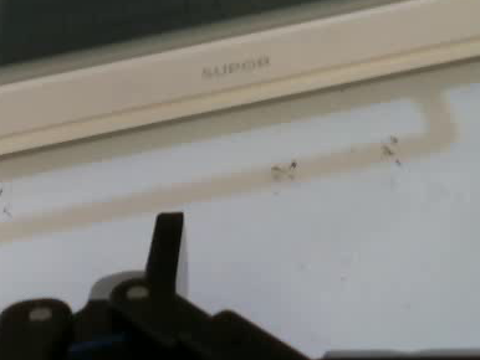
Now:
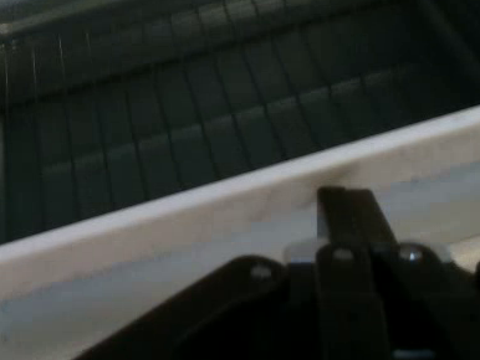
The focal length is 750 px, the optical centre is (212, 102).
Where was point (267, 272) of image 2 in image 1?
on the gripper
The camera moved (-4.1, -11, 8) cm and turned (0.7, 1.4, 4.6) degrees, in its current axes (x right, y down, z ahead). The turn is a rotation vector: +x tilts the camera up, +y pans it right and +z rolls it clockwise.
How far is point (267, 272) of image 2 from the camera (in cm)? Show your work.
Match in image 1: it moves with the camera, so can't triangulate
Depth ≈ 13.2 cm
